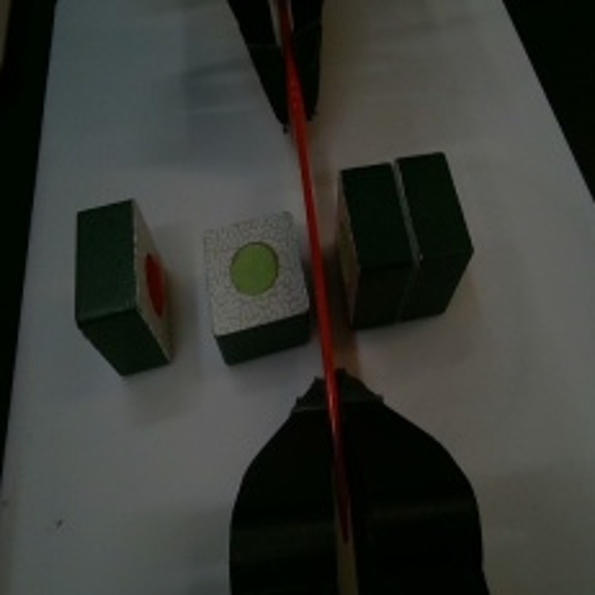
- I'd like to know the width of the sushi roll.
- Just about 3.2 cm.
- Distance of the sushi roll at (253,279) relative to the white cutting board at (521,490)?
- 11.0 cm or so.
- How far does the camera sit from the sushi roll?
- 14.0 cm or so.
